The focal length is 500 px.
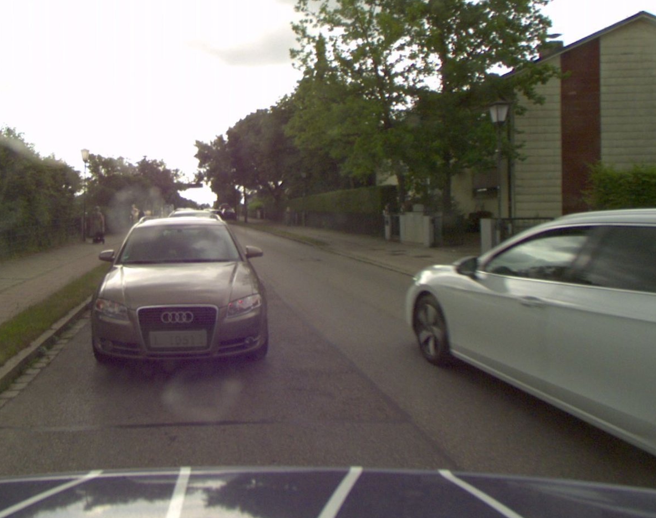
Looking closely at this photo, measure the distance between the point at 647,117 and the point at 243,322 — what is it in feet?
76.9

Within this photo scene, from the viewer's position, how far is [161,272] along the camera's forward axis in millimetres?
6347

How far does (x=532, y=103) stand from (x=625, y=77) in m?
3.69

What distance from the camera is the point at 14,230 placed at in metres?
12.8

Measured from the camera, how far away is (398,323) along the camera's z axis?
7794 millimetres

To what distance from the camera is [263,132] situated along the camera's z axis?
54.7m

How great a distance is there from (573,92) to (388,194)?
7774 millimetres

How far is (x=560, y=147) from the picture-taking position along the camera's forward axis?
22750mm

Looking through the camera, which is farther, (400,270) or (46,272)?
(400,270)

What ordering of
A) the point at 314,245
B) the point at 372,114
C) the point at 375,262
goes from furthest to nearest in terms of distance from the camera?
the point at 314,245 → the point at 372,114 → the point at 375,262

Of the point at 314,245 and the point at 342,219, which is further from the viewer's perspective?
the point at 342,219

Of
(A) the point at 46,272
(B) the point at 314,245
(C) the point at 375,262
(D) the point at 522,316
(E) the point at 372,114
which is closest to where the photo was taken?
(D) the point at 522,316

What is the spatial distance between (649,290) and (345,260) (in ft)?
42.5

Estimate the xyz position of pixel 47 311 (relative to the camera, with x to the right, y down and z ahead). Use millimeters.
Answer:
(-4221, 841, 6894)

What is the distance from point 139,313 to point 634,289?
334 cm

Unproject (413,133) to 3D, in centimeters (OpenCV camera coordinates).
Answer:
(288, -469, 2008)

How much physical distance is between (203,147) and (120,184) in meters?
31.7

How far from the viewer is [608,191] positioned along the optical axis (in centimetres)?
1558

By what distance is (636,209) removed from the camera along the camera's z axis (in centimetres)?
1522

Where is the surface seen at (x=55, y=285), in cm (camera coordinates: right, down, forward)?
(-558, 61, 936)

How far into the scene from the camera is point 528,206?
2270 cm

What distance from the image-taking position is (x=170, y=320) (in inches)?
163

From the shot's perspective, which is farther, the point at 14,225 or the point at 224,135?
the point at 224,135
